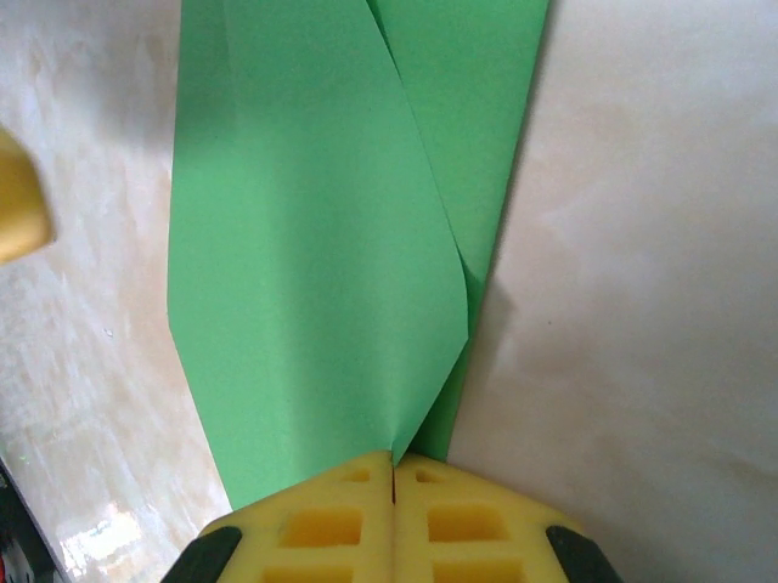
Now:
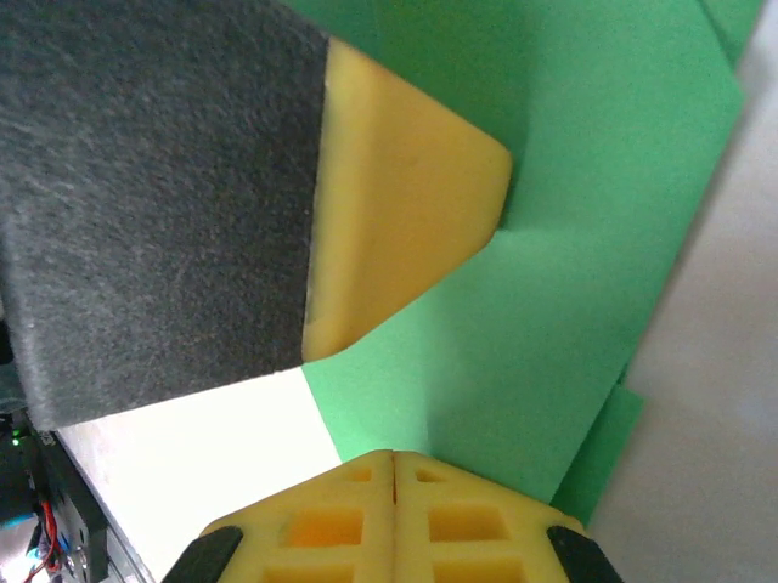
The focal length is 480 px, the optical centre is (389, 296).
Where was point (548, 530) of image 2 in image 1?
on the gripper
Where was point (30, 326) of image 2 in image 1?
out of view
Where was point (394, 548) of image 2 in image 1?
on the gripper
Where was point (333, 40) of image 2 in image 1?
moved
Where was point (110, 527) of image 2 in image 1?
[55, 570]
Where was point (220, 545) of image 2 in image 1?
on the gripper
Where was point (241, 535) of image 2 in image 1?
on the gripper
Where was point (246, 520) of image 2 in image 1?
on the gripper
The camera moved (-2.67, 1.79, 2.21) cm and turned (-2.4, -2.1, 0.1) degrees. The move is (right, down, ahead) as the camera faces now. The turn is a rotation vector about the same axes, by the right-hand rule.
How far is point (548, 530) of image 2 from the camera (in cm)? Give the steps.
Same point in image 1: it moves with the camera, so can't triangulate
Depth ≈ 6.3 cm
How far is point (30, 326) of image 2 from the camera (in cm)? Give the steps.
Same point in image 1: out of view, so can't triangulate
Depth ≈ 4.3 cm
